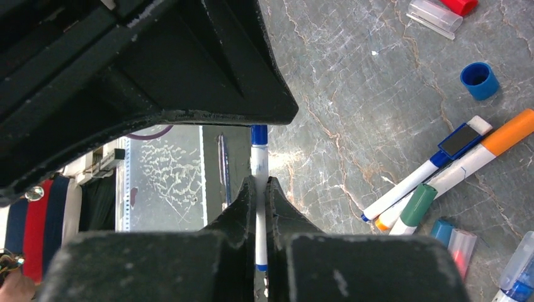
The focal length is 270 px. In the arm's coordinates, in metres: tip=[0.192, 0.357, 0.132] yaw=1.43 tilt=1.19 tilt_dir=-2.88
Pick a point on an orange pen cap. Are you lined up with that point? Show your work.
Orange pen cap: pixel (517, 128)
Going straight down, the gripper lands at: (364, 184)
Error right in the picture ≈ 0.103 m
Error up in the picture ≈ 0.032 m
Picture right, in the arm's axes = (cos(yaw), sin(yaw)) = (cos(1.43), sin(1.43)) = (0.140, 0.990)
Picture up, in the arm's axes = (-sin(yaw), cos(yaw)) = (-0.990, 0.140)
Move = error right * picture right + error up * picture up = 0.103 * (0.140, 0.990) + 0.032 * (-0.990, 0.140) = (-0.017, 0.106) m
Target = tip + move = (0.192, 0.357) + (-0.017, 0.106) = (0.175, 0.463) m
Distance to move = sqrt((-0.017)^2 + 0.106^2) = 0.107 m
Lined up (within 0.02 m)? 0.107 >= 0.02, so no
